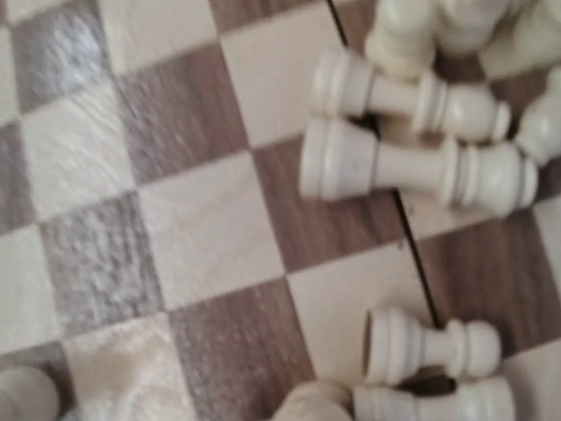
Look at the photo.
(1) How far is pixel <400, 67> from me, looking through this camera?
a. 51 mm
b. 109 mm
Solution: b
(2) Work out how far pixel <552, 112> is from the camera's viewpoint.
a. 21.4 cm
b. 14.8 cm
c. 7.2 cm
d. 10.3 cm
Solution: d
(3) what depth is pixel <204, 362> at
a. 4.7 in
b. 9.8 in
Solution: a
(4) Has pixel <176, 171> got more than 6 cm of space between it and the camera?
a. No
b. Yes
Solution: b
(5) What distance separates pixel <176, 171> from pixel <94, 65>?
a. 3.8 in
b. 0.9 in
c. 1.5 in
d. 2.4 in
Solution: c
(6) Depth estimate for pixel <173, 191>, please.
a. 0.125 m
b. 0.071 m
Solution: a
